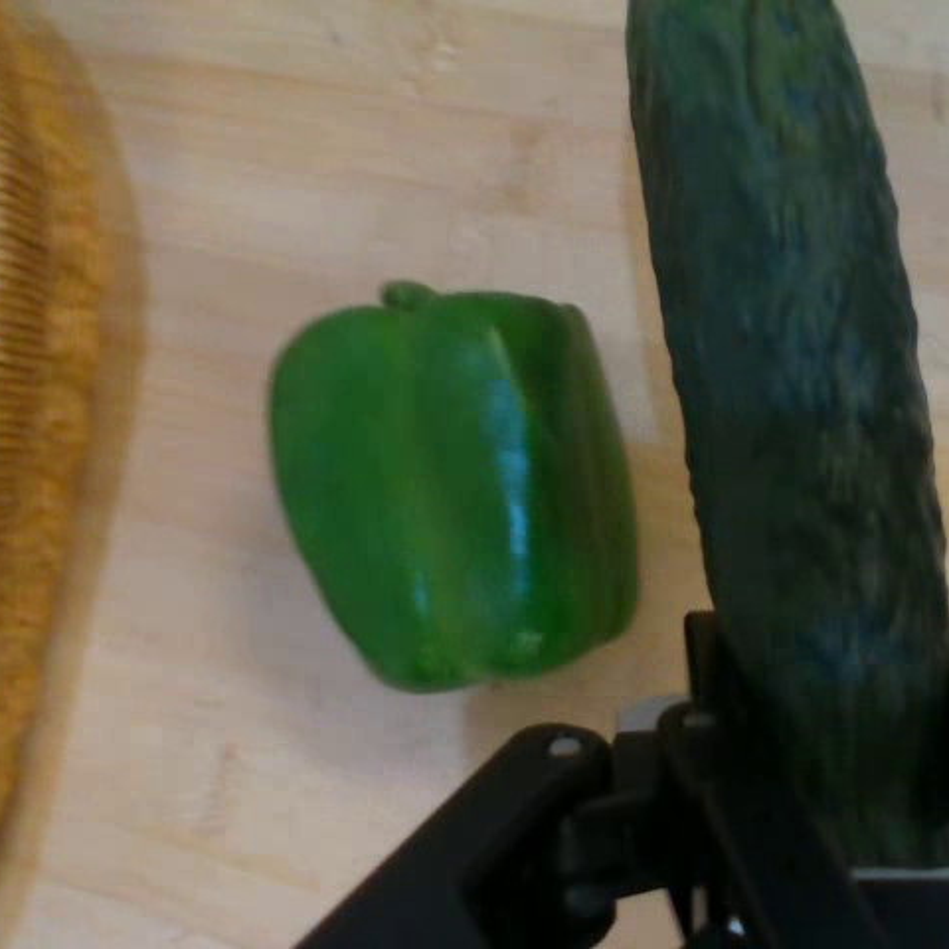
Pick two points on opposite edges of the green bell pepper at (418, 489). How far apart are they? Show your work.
Real size ≈ 7.3 cm
Edge pixels: (287, 520), (624, 443)
Apparent size = √((624 - 287)² + (520 - 443)²) = 346 px
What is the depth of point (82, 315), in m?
0.293
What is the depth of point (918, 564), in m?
0.146
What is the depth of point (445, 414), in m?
0.228
